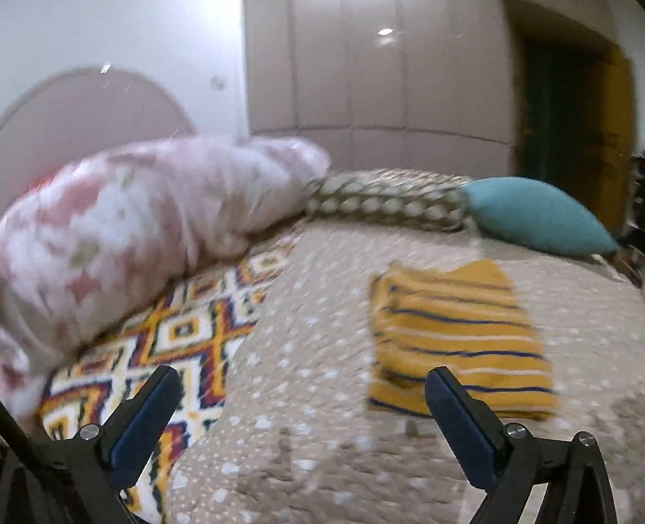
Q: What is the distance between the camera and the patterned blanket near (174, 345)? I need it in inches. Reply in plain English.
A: Estimated at 13.6 inches.
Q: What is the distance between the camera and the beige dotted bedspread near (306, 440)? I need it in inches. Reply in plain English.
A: Estimated at 8.7 inches.
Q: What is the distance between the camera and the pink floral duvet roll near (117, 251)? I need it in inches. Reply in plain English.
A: Estimated at 13.8 inches.
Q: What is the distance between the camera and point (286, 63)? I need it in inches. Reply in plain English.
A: Estimated at 76.4 inches.
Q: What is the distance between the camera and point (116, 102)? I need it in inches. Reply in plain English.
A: Estimated at 37.5 inches.
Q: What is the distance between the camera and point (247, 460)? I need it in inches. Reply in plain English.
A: Estimated at 7.7 inches.
